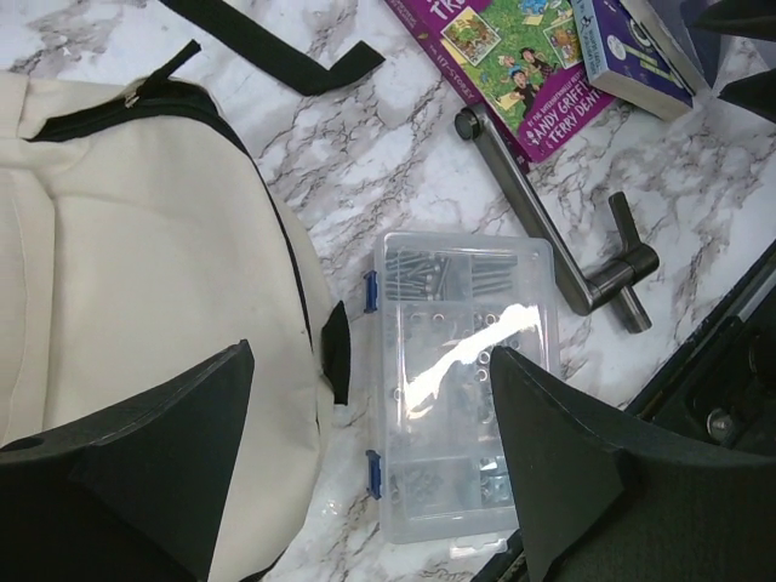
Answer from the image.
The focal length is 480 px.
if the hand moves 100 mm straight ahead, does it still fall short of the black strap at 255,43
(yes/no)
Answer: Yes.
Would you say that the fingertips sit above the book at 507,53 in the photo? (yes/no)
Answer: No.
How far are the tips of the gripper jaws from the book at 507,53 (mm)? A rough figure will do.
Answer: 341 mm.
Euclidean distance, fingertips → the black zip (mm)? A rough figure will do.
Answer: 191 mm.
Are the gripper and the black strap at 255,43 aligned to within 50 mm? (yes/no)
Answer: No.
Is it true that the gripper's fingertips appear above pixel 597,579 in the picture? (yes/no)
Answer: Yes.
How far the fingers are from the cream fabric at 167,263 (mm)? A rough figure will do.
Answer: 183 mm.
